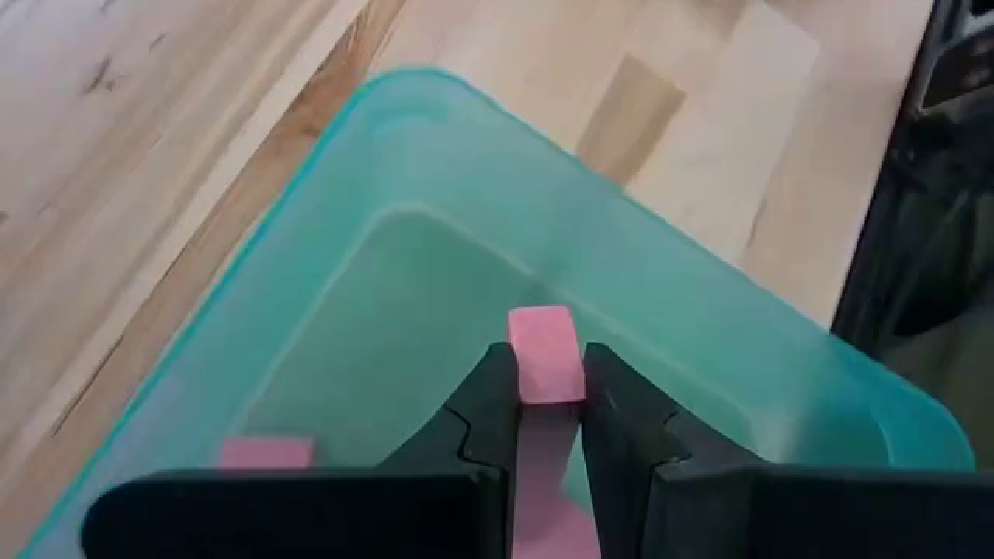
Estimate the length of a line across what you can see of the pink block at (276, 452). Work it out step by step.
Physical span ~ 2.7 cm
Opposite edges: (219, 452), (312, 452)
Apparent span = 312 - 219 = 93 px
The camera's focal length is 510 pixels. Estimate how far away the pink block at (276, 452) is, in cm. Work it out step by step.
Depth = focal length * physical span / apparent span = 510 * 2.7 / 93 = 14.8 cm
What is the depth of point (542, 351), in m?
0.102
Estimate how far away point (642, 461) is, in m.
0.064
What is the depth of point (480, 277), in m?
0.179
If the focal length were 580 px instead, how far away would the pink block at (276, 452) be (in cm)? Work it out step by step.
Depth = focal length * physical span / apparent span = 580 * 2.7 / 93 = 16.8 cm
